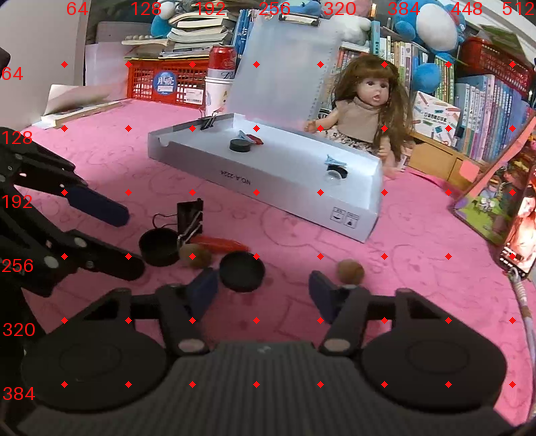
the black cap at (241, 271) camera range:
7 inches
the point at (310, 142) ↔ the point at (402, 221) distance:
9 inches
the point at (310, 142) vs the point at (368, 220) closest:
the point at (368, 220)
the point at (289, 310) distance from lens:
6 inches
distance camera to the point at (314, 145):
17 inches
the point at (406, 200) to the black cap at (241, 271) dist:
12 inches
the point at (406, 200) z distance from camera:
14 inches
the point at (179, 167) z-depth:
12 inches
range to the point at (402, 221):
12 inches
